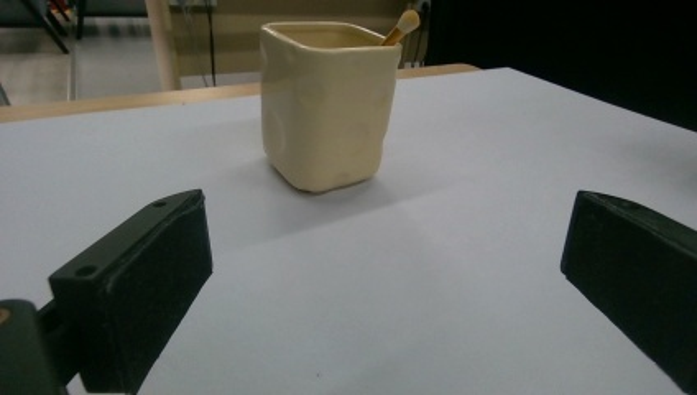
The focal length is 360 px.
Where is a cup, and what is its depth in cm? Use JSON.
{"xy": [329, 102], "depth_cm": 23.3}
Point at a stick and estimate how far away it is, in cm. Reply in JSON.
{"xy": [403, 27], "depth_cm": 24.3}
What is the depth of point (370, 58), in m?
0.232
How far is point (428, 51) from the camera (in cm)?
163.1
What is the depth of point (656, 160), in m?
0.402
